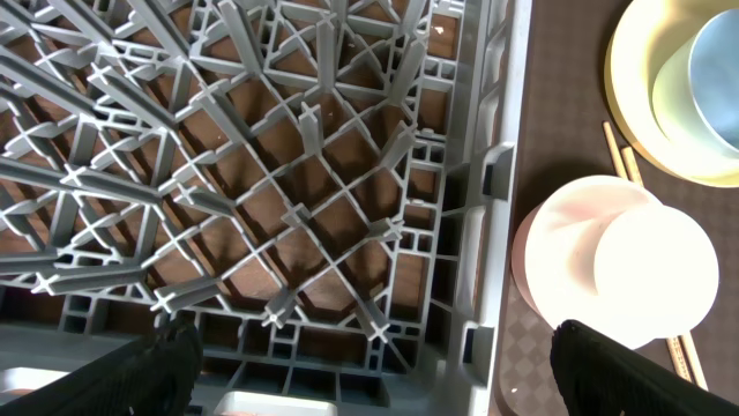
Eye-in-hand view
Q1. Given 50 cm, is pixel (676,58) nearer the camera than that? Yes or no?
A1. Yes

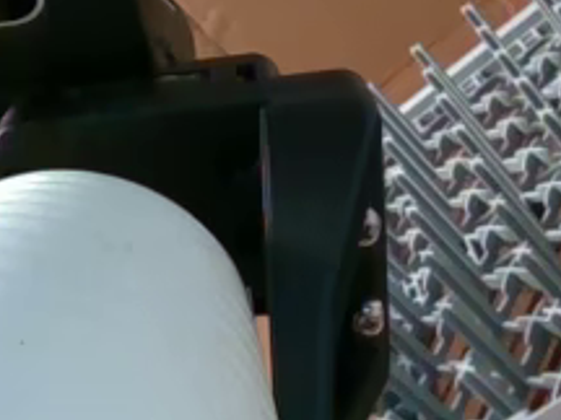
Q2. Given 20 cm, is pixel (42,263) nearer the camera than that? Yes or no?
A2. Yes

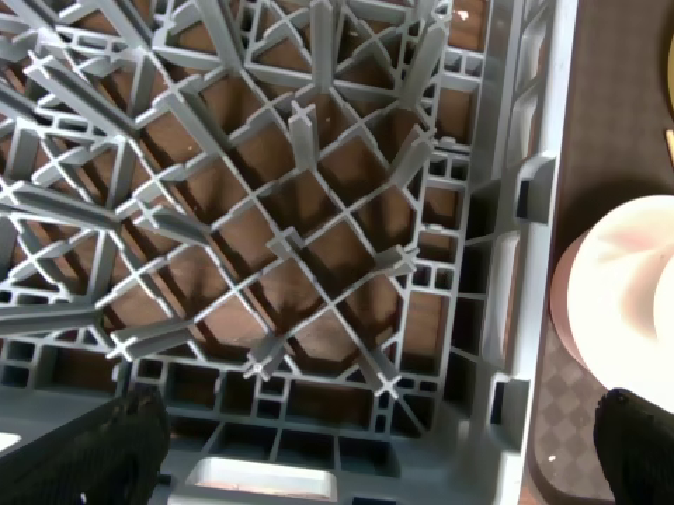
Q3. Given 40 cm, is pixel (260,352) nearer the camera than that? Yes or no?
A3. Yes

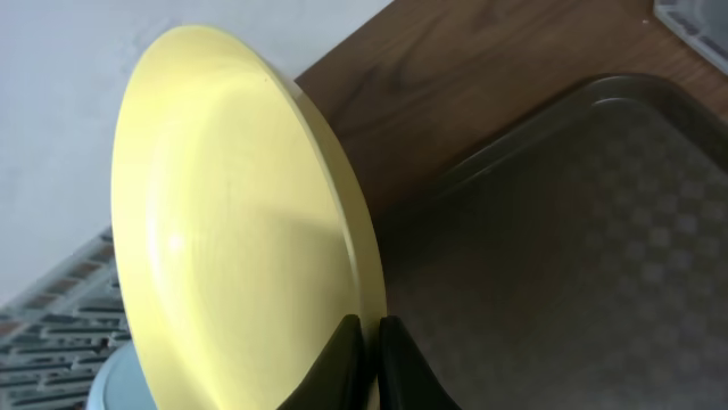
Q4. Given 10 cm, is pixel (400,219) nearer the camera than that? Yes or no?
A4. No

